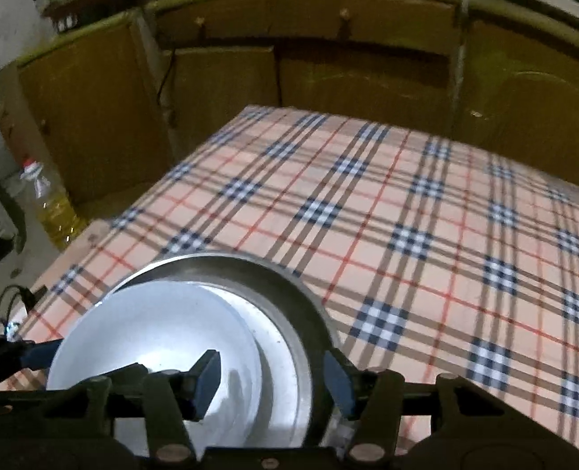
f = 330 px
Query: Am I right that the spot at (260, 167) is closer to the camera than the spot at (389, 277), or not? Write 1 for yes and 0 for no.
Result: 0
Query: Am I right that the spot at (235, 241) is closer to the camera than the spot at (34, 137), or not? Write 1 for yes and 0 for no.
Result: 1
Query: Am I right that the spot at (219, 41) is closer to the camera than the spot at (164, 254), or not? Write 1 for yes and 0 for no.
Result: 0
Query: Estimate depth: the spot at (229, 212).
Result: It's about 14.3 in away.
